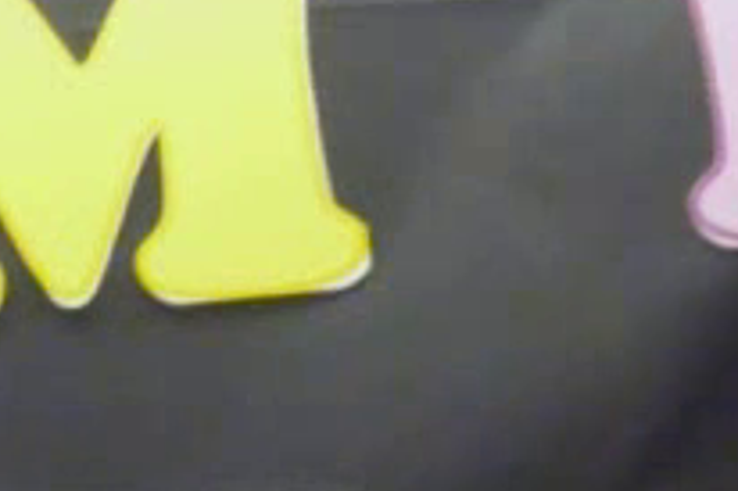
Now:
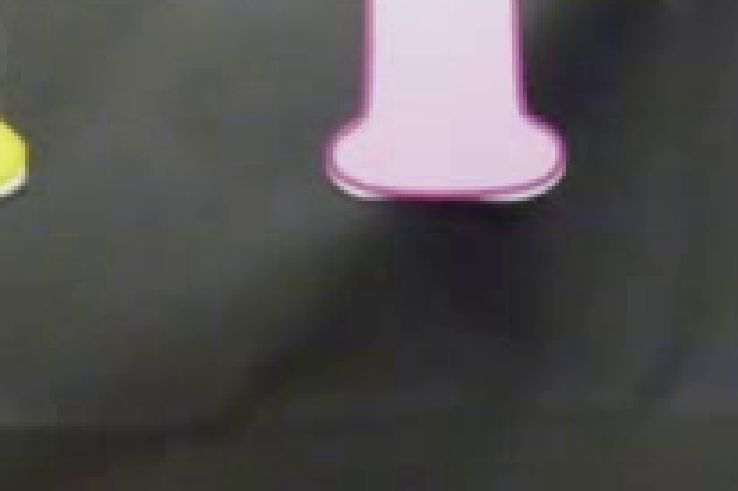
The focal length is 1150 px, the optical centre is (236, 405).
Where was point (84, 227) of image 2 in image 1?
[440, 309]
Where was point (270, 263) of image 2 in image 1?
[642, 328]
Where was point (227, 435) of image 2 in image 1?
out of view
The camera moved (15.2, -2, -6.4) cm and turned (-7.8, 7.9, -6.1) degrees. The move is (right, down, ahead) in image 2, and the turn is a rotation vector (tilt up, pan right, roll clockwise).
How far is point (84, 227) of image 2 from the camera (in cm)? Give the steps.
In image 1: (440, 309)
Lens distortion: too large to triangulate
Estimated depth ≈ 78.3 cm
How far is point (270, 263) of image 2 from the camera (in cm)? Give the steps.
In image 1: (642, 328)
Lens distortion: too large to triangulate
Estimated depth ≈ 78.4 cm
